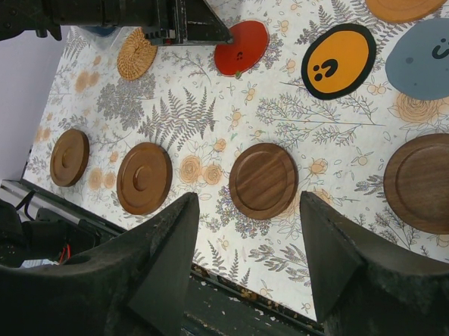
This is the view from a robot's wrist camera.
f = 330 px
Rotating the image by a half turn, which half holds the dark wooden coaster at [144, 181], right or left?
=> right
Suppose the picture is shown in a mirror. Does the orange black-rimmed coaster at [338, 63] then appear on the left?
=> yes
